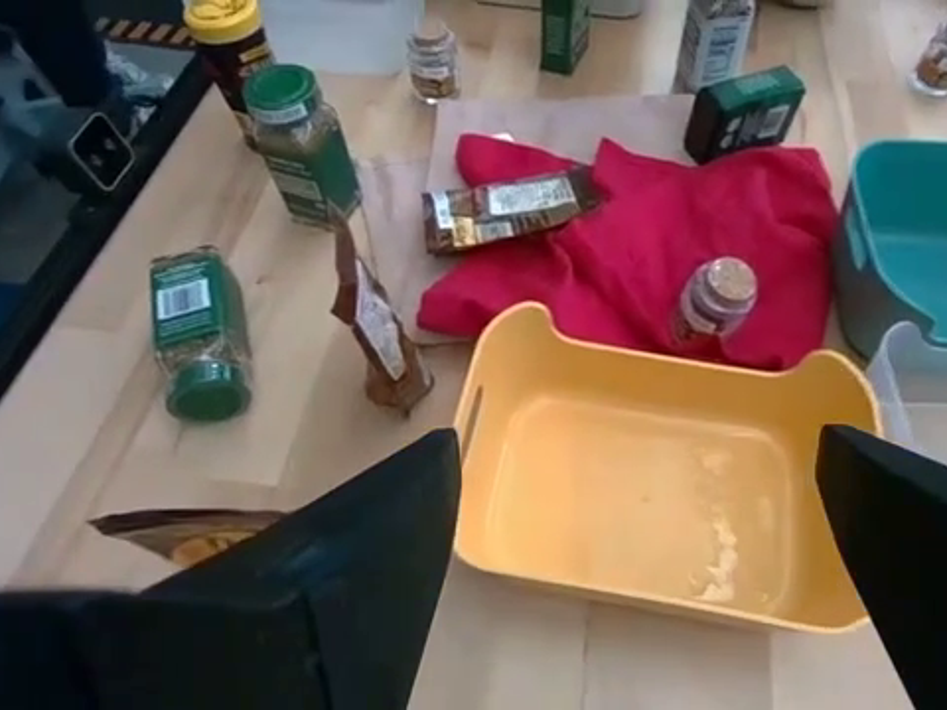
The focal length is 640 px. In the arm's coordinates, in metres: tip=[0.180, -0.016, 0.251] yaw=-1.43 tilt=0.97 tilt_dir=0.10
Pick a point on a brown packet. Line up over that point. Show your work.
Brown packet: pixel (504, 210)
Going straight down, the gripper lands at: (561, 688)
Gap right in the image ≈ -0.047 m
Gap up in the image ≈ 0.295 m
Image right, in the arm's axes = (cos(yaw), sin(yaw)) = (cos(-1.43), sin(-1.43)) = (0.140, -0.990)
Image up, in the arm's axes = (-sin(yaw), cos(yaw)) = (0.990, 0.140)
Move = gap right × image right + gap up × image up = -0.047 × (0.140, -0.990) + 0.295 × (0.990, 0.140) = (0.285, 0.088) m
Goal = tip + move = (0.180, -0.016) + (0.285, 0.088) = (0.465, 0.072) m
Distance to move = √(0.285² + 0.088²) = 0.298 m
Lined up already (within 0.02 m)? 0.298 ≥ 0.02, so no
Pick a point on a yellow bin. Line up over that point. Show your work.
Yellow bin: pixel (640, 454)
Going straight down, the gripper lands at: (561, 688)
Gap right in the image ≈ 0.045 m
Gap up in the image ≈ 0.127 m
Image right, in the arm's axes = (cos(yaw), sin(yaw)) = (cos(-1.43), sin(-1.43)) = (0.140, -0.990)
Image up, in the arm's axes = (-sin(yaw), cos(yaw)) = (0.990, 0.140)
Move = gap right × image right + gap up × image up = 0.045 × (0.140, -0.990) + 0.127 × (0.990, 0.140) = (0.132, -0.027) m
Goal = tip + move = (0.180, -0.016) + (0.132, -0.027) = (0.312, -0.043) m
Distance to move = √(0.132² + (-0.027)²) = 0.135 m
Lined up already (within 0.02 m)? 0.135 ≥ 0.02, so no
